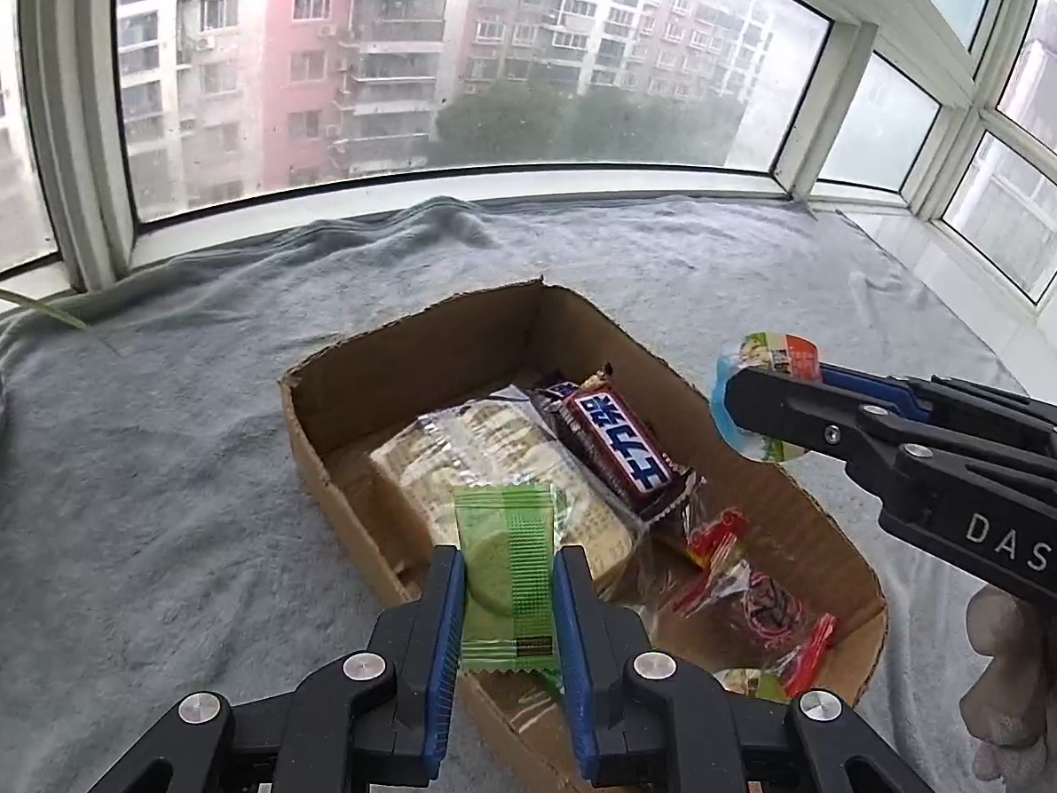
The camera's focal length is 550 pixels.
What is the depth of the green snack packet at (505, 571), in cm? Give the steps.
True size ≈ 4.5 cm
Endpoints: (504, 485), (508, 670)
Size in the image = √((508 - 504)² + (670 - 485)²) = 185 px
Distance from the camera = focal length · true size / size in the image = 550 · 4.5 / 185 = 13.4 cm
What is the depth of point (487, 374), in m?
0.32
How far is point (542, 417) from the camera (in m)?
0.25
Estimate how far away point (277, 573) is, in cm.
22.5
